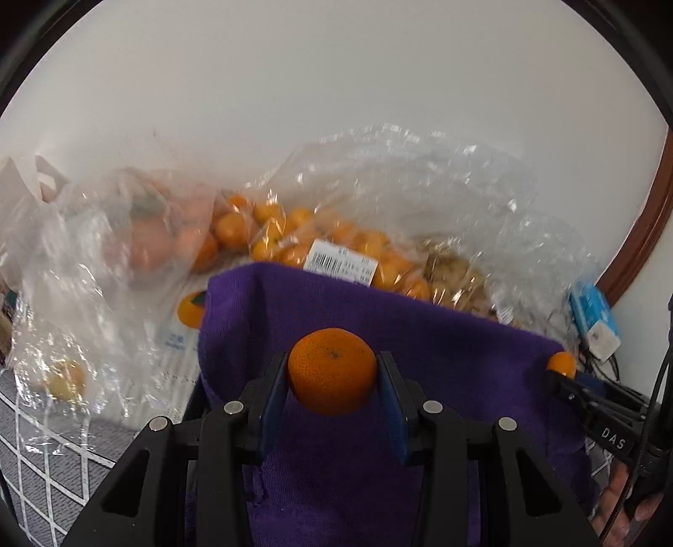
Looking at the spot at pixel x=425, y=318 and the spot at pixel x=205, y=171, the one further back is the spot at pixel x=205, y=171.
The distance of the spot at pixel x=161, y=262 from the spot at pixel x=209, y=425 is about 13.5 centimetres.
From where the picture was taken, the spot at pixel x=212, y=387 is about 11.9 centimetres away.
